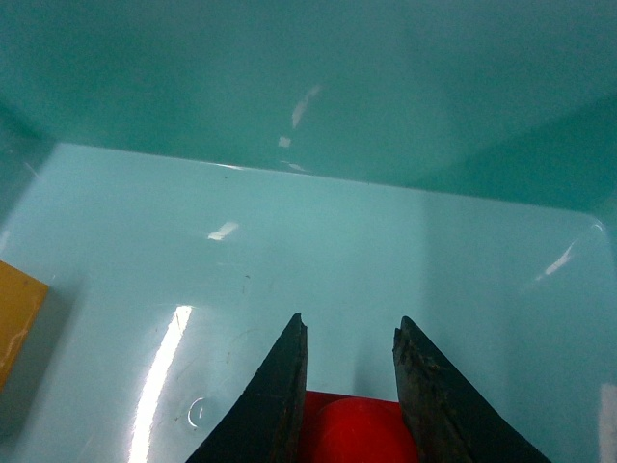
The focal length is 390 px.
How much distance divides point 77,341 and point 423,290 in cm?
13.6

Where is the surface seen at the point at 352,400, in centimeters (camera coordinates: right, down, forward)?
(0.9, 3.5, 8.5)

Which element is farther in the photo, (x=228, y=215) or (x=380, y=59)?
(x=228, y=215)

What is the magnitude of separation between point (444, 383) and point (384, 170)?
11.3cm

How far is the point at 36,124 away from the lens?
18.9cm

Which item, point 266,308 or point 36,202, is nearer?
point 266,308

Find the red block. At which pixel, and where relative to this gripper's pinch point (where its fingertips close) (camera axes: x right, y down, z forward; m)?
(356,432), offset (0.000, 0.015, -0.024)

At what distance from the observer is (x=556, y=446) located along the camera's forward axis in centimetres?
12.6

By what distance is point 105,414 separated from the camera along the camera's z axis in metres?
0.14

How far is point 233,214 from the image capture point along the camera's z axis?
174 mm

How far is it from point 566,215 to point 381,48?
11.0 centimetres

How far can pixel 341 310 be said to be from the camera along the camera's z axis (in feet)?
0.49

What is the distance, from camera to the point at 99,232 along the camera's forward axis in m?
0.17

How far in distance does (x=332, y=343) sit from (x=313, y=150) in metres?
0.08

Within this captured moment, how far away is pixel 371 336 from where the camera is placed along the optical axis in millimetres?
146

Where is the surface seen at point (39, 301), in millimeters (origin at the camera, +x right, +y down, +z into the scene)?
(-109, 24, 153)

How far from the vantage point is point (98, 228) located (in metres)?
0.17
